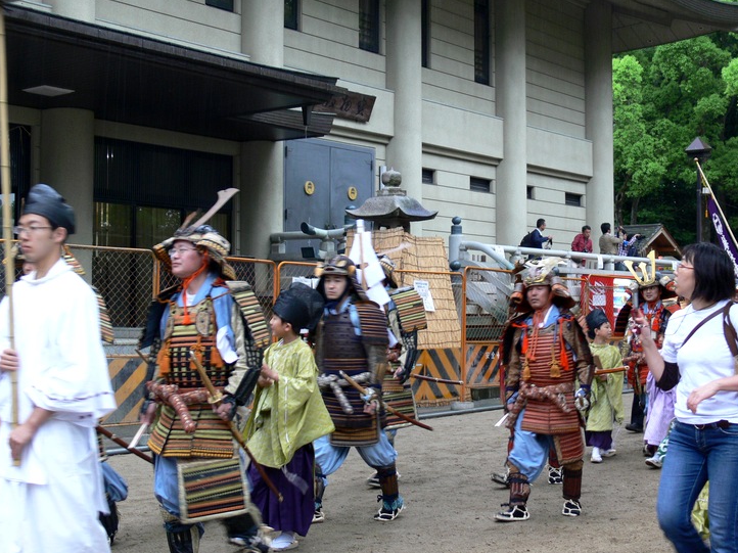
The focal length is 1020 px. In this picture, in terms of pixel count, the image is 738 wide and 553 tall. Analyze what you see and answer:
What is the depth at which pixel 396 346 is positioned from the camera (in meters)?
7.93

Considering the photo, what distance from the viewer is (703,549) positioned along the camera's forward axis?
4.87 metres

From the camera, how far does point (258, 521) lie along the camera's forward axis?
564 cm

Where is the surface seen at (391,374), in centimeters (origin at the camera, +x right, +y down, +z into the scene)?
(18, 77, 801)

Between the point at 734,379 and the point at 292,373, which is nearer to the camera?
the point at 734,379

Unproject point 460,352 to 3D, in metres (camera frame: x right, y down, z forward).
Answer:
(1.29, 1.07, 14.44)

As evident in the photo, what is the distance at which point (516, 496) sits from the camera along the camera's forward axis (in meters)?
7.21

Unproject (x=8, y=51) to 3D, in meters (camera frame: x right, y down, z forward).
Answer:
(-4.33, -2.70, 12.28)

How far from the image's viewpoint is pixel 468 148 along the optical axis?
2239 centimetres

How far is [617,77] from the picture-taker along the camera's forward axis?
32.7 metres

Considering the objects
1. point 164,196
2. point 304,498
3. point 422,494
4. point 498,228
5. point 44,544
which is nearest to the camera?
point 44,544

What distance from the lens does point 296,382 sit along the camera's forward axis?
641cm

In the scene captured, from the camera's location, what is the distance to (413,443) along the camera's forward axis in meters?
11.3

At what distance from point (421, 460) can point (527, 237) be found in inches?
438

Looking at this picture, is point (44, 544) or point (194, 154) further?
point (194, 154)

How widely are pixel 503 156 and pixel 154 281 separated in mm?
14122

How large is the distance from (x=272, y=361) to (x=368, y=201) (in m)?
8.72

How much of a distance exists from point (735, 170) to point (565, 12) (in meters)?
10.5

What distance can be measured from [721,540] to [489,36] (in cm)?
2015

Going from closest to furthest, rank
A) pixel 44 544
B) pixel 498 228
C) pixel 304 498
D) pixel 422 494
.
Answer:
pixel 44 544 < pixel 304 498 < pixel 422 494 < pixel 498 228

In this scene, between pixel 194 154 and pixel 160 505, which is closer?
pixel 160 505

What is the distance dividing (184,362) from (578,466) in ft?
10.8

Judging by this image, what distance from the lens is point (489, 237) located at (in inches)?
922
